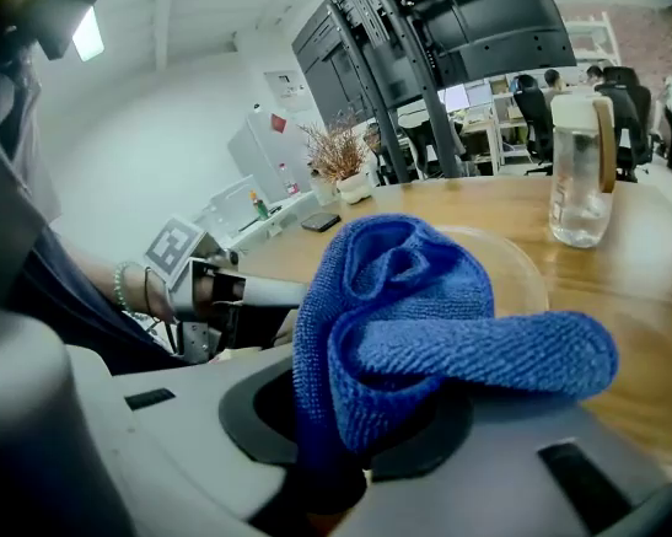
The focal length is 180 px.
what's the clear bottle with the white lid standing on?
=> the wooden table
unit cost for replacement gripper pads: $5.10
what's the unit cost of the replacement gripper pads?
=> The replacement gripper pads cost $5.10 each.
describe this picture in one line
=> A gripper camera view of a crumpled blue cloth held over a wooden table, with an office in the background.
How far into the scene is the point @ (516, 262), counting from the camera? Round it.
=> Roughly 15 cm.
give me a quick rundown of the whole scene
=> A blue textured cloth is right in front of the gripper, above a round-edged wooden table with a clear bottle and a dark flat object on it. On the left, a person wearing a beaded bracelet has a hand near a device with a black and white marker. Behind the table there are large dark screens on a stand, dried plants, and people at desks with office chairs.
